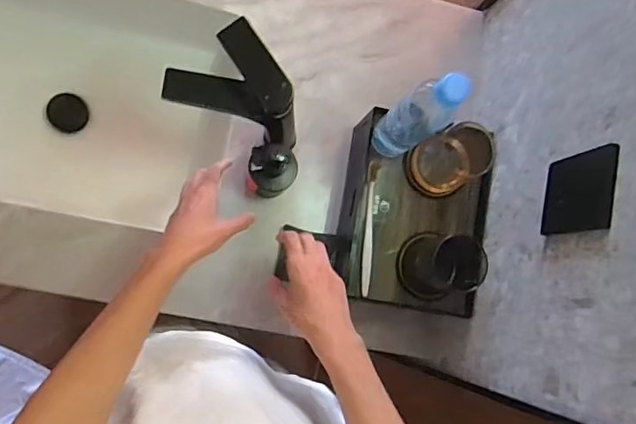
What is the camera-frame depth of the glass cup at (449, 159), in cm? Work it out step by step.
Edges: (410, 183), (492, 133)
Real size across the line of sight ≈ 12.9 cm
Size in the image = √((492 - 410)² + (183 - 133)²) = 96 px
Focal length ≈ 500 px
Distance = focal length · real size / size in the image = 500 · 12.9 / 96 = 67.2 cm
